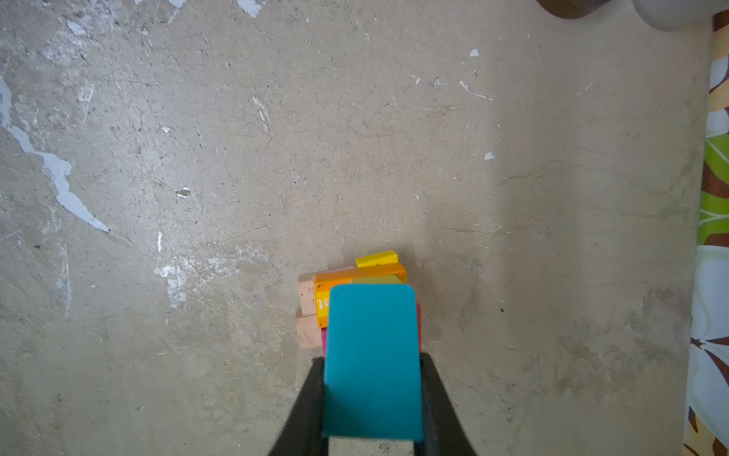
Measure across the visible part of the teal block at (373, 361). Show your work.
Real size ≈ 2.9 cm
Opposite edges: (325, 360), (419, 363)
Size in pixels = √((419 - 325)² + (363 - 360)²) = 94 px
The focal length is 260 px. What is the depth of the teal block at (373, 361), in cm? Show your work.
Distance from the camera = focal length · real size / size in pixels = 260 · 2.9 / 94 = 8.0 cm
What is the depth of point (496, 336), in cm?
23.5
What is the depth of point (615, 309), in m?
0.257
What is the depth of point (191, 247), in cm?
17.7
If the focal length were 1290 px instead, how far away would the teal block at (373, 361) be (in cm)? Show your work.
Distance from the camera = focal length · real size / size in pixels = 1290 · 2.9 / 94 = 39.8 cm
